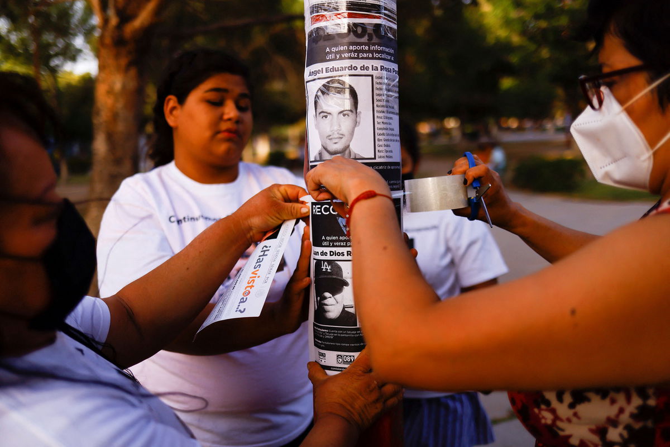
How far off is the black eyeglasses seen at (x=597, y=83) from whoever took this picture?
Answer:
It's 96.3 centimetres away.
Report the point-to-point distance between the black eyeglasses seen at (x=597, y=83) and the black face mask seen at (x=67, y=267).
Answer:
They're about 70.8 centimetres apart.
what's the real distance the blue handled scissors seen at (x=477, y=194) to the roll of clear tape seen at (x=435, y=194)
Answer:
Estimated: 8.8 centimetres.
Say whether the black face mask seen at (x=67, y=267) is located less than 50 centimetres from the camera that shot this. Write 1 for yes and 0 for no.
Answer:
0
Kindly provide the distance between the surface at (x=385, y=3) and the surface at (x=568, y=312).
Answer:
My estimate is 46.1 centimetres.
what's the real distance the surface at (x=395, y=369) to the surface at (x=358, y=118)
Answer:
Approximately 33.0 centimetres.
